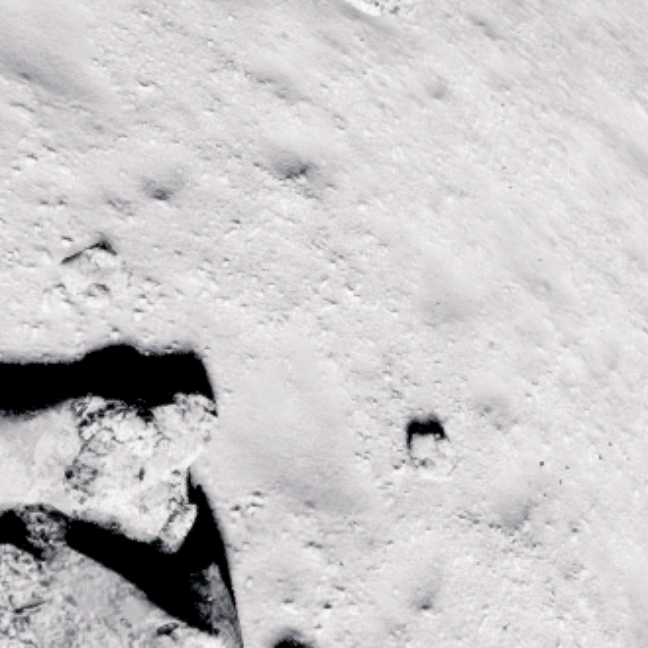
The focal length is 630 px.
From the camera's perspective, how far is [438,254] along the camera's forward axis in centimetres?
704

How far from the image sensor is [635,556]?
682cm

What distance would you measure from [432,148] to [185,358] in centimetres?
439

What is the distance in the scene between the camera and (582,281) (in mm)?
8273

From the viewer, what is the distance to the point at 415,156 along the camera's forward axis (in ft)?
24.7

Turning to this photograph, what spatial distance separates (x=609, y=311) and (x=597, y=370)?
3.44 ft

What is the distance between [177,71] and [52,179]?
186 cm

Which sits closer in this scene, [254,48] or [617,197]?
[254,48]

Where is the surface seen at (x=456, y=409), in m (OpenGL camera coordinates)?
(1.35, -0.88, -6.26)

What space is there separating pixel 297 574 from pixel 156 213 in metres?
3.16

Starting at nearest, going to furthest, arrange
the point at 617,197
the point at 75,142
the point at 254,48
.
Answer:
1. the point at 75,142
2. the point at 254,48
3. the point at 617,197

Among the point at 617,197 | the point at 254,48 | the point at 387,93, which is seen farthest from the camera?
the point at 617,197

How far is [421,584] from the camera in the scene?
5250mm

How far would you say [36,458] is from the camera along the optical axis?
3883 millimetres

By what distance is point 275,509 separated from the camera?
485cm

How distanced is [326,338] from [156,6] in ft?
12.1

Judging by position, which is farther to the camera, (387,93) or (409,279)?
(387,93)

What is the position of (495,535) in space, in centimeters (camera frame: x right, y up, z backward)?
(167, -205, -589)

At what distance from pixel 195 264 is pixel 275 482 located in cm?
194

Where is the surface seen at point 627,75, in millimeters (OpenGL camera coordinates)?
(5431, 4401, -11287)

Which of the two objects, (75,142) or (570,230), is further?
(570,230)

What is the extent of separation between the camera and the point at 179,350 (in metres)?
4.98

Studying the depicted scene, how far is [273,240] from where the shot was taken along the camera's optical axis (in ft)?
19.4
